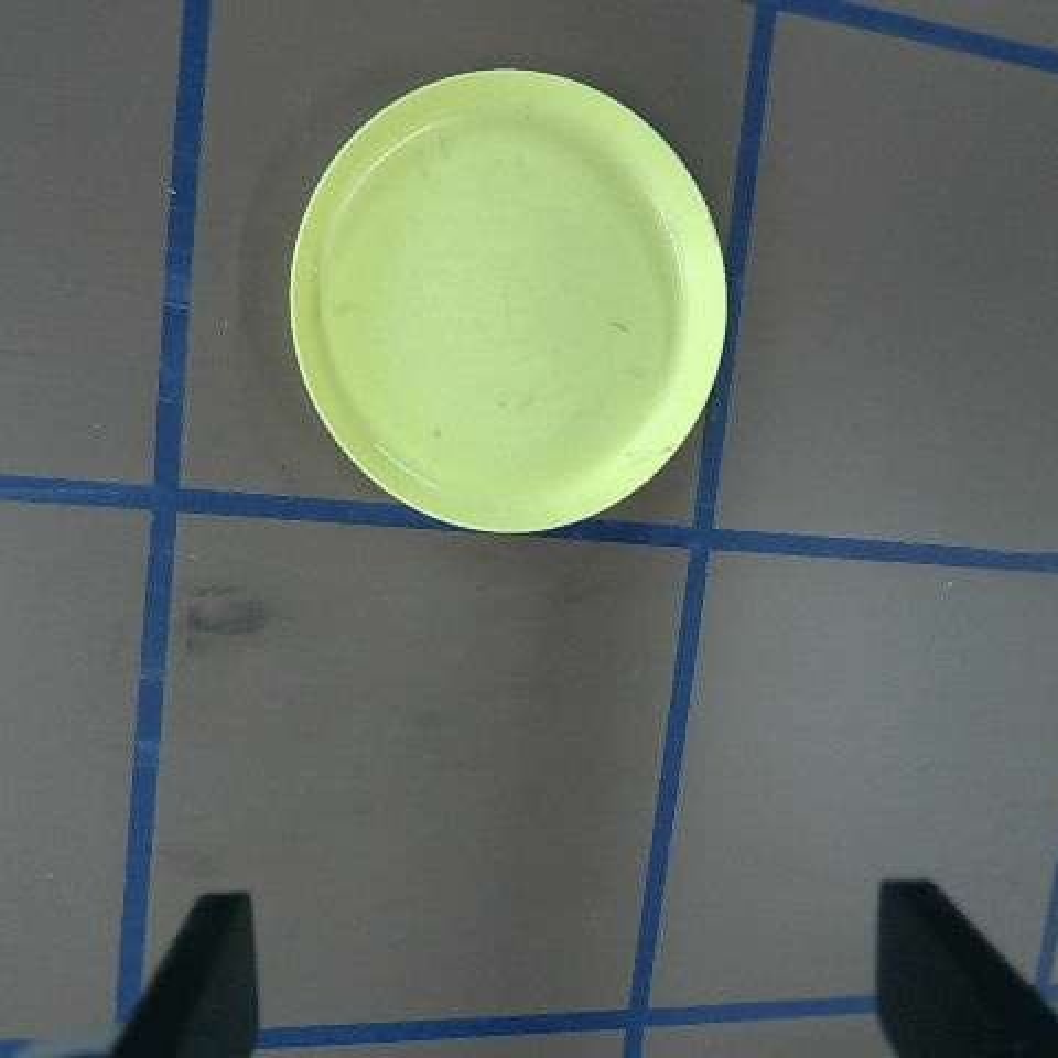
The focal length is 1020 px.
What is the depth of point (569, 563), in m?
0.458
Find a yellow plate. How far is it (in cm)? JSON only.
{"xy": [508, 274], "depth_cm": 42.8}
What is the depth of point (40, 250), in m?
0.387
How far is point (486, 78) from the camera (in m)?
0.405
